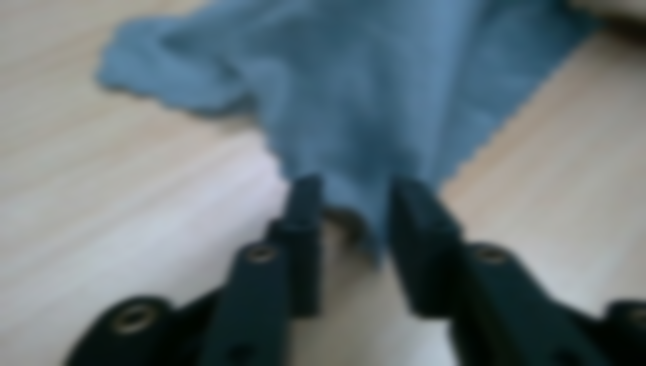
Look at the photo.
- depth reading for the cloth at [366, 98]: 12.3 cm
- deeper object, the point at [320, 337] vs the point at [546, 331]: the point at [320, 337]
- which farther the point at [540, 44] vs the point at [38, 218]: the point at [540, 44]
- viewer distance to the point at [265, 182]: 13.7 cm
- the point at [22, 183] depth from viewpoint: 12.6 cm
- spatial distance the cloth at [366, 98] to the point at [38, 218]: 12.9 cm
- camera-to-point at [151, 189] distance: 13.1 cm
